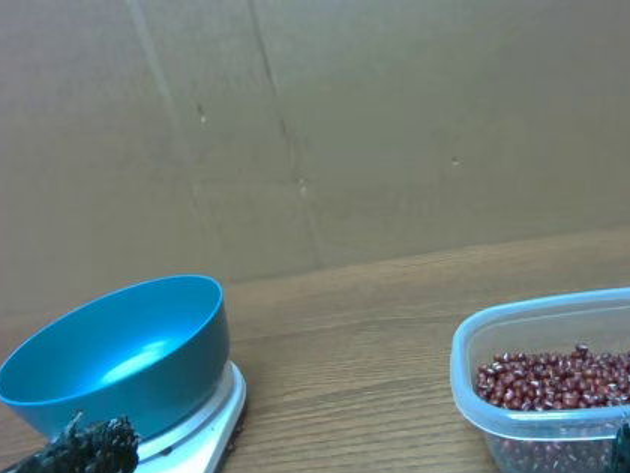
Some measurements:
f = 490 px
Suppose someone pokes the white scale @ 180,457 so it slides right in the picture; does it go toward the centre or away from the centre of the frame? toward the centre
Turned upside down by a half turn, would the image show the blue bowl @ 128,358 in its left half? no
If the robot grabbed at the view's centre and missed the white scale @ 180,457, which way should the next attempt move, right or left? left
